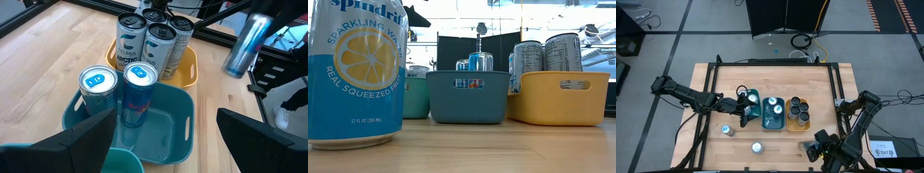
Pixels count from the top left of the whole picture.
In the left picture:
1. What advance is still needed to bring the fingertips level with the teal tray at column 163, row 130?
18.6 cm
